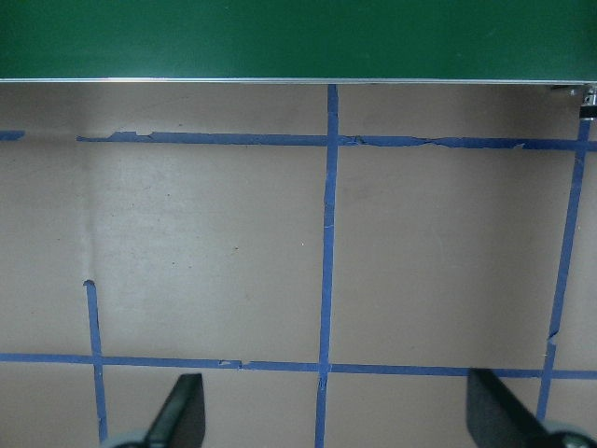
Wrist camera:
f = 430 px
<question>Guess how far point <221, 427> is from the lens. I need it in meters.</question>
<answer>0.487 m.</answer>
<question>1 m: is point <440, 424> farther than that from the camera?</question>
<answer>No.</answer>
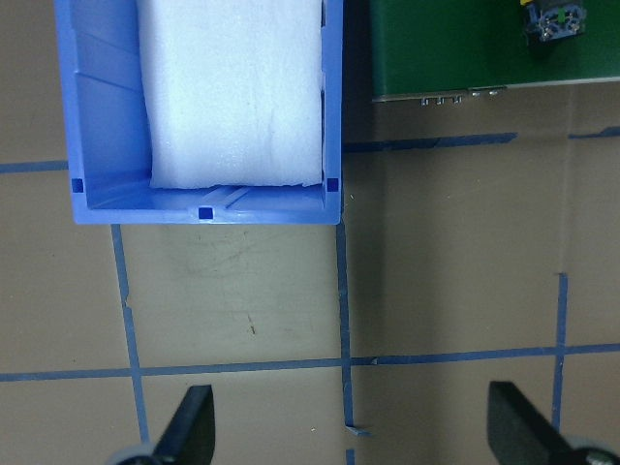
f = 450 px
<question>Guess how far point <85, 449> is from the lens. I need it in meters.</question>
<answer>0.538 m.</answer>
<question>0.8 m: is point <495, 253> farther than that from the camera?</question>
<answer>No.</answer>
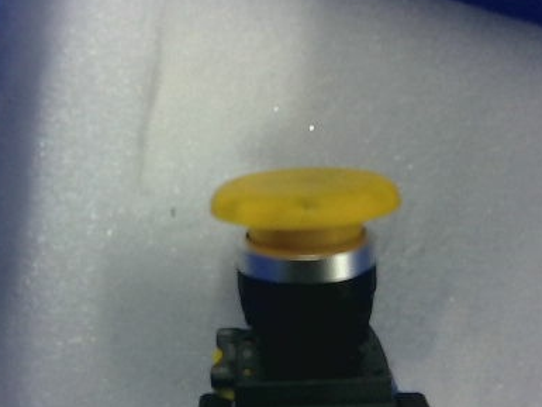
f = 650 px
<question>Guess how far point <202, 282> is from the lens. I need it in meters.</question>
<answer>0.169 m.</answer>
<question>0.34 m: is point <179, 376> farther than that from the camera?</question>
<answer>No.</answer>
